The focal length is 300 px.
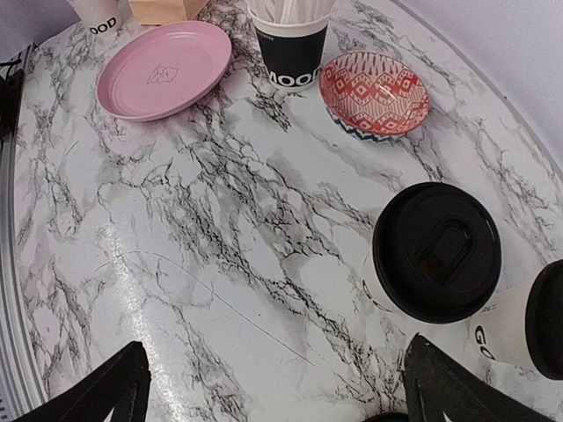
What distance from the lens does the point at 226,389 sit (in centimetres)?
23.5

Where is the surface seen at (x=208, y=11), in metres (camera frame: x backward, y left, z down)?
(-0.445, 0.115, -0.344)

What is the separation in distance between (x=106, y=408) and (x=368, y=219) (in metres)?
0.27

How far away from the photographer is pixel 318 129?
331 mm

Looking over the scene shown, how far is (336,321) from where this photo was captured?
0.832ft

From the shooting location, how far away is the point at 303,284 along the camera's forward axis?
26.8 centimetres

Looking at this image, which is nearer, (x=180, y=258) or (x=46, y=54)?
(x=180, y=258)

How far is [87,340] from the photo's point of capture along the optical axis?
0.25 meters

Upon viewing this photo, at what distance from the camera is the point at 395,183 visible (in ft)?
0.99

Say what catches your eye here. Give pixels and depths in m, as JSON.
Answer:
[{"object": "takeout coffee", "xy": [435, 252], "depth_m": 0.151}]

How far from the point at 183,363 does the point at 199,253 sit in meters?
0.11

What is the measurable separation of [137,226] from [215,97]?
0.602ft

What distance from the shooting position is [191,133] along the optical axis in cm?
34.0

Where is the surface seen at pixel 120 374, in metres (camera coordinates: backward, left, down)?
(-0.073, 0.046, 0.049)

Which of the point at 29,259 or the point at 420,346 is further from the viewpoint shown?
the point at 29,259

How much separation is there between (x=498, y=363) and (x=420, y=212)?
217mm

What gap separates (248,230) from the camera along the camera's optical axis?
291mm

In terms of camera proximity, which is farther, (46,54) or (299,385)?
(46,54)
